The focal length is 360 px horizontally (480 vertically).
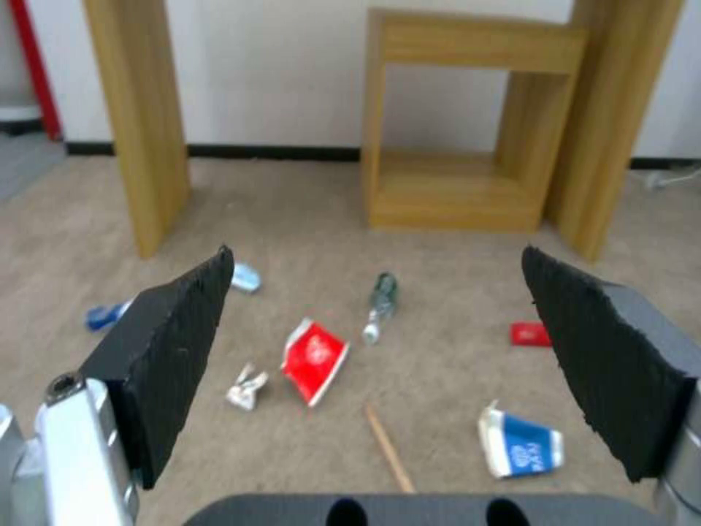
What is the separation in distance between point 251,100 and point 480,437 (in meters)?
1.267

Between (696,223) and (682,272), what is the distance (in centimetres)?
39.1

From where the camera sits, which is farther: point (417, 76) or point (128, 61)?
point (417, 76)

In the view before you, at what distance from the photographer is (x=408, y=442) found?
627 millimetres

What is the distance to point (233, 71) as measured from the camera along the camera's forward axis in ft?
4.575

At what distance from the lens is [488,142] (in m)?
1.539

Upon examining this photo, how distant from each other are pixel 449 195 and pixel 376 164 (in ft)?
0.888

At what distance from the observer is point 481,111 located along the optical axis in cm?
149.0

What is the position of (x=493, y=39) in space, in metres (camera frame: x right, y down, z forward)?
(0.389, -0.462, 0.961)

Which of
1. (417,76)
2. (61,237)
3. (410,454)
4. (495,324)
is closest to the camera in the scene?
(410,454)

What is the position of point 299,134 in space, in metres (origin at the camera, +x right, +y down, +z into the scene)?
(-0.227, -0.408, 1.494)

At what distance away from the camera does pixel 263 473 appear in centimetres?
57.8

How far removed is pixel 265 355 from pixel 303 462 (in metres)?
0.218

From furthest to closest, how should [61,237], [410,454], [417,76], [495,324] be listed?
[417,76] > [61,237] > [495,324] > [410,454]

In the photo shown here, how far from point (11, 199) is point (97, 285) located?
61.4cm

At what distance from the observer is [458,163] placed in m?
1.360

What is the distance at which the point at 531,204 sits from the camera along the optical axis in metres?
1.155

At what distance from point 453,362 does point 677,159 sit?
166.5cm

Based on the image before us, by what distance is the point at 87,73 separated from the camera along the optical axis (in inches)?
53.08

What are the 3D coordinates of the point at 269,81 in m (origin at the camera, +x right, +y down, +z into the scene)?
(-0.333, -0.549, 1.415)

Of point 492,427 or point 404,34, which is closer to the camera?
point 492,427

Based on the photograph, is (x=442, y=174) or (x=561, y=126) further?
(x=442, y=174)

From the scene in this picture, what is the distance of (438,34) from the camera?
0.950m
